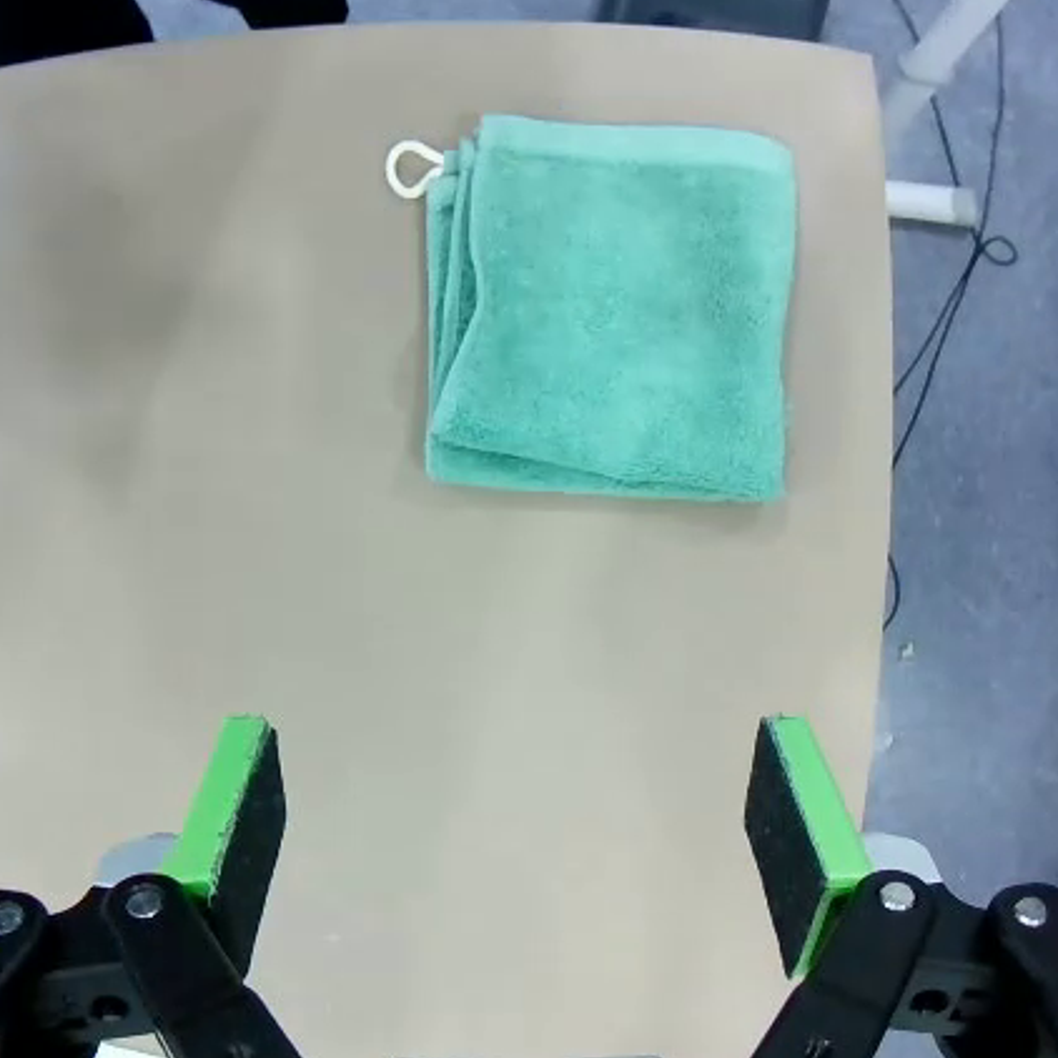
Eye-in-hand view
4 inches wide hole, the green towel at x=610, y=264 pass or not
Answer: no
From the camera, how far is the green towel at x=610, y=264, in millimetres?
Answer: 419 millimetres
